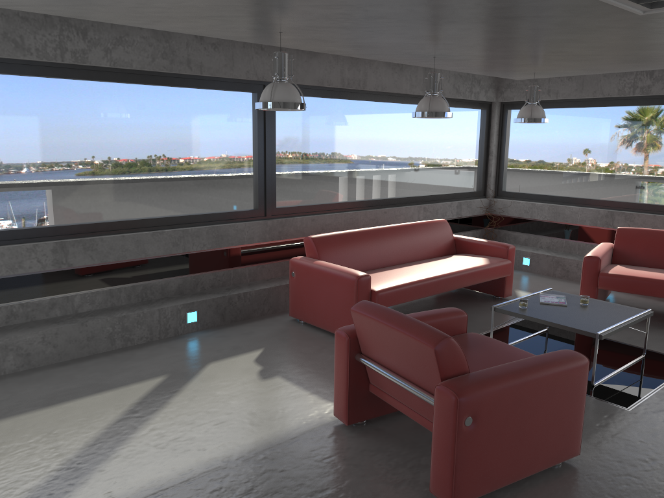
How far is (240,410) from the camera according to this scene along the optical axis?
13.1 feet

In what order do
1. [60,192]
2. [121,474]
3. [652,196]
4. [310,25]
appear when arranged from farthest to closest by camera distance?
[652,196], [60,192], [310,25], [121,474]

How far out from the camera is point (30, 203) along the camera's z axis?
16.1 feet

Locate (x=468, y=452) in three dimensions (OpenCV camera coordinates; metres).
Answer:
(0.68, 1.02, 2.88)

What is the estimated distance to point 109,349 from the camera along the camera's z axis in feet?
16.7

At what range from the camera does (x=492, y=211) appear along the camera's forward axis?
30.0ft

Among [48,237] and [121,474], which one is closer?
[121,474]

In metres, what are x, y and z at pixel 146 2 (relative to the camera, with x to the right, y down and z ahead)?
(-1.09, -1.45, 3.38)

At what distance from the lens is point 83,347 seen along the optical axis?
492 centimetres

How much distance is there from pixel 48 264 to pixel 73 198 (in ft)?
2.06

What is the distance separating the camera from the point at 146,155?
551cm

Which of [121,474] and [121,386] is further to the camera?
[121,386]

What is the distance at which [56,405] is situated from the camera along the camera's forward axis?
4043 millimetres

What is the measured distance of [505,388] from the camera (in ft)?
9.66

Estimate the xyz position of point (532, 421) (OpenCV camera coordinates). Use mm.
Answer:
(1075, 929, 3091)

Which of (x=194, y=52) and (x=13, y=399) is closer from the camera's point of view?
(x=13, y=399)

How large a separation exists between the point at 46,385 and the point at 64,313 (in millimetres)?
885

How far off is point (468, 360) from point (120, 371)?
2.77m

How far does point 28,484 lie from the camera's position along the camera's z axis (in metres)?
3.13

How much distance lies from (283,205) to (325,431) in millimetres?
3428

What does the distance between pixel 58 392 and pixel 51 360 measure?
0.62 m

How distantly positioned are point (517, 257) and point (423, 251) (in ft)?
7.55

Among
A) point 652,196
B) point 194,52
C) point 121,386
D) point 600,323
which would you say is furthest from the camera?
point 652,196
